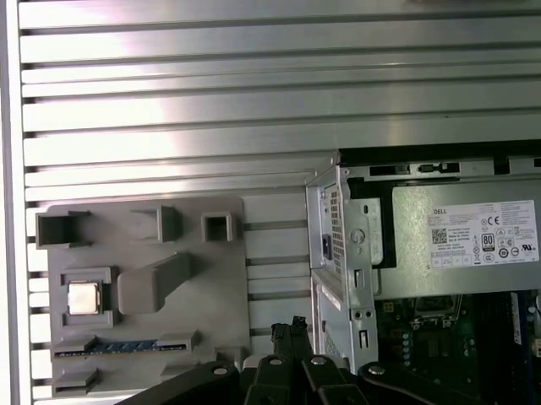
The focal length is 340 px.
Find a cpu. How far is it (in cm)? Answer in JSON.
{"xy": [84, 298], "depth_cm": 35.4}
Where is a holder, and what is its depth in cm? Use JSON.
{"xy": [221, 287], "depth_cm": 37.3}
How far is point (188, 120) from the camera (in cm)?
38.5
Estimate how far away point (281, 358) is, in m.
0.112
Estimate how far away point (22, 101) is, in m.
0.382
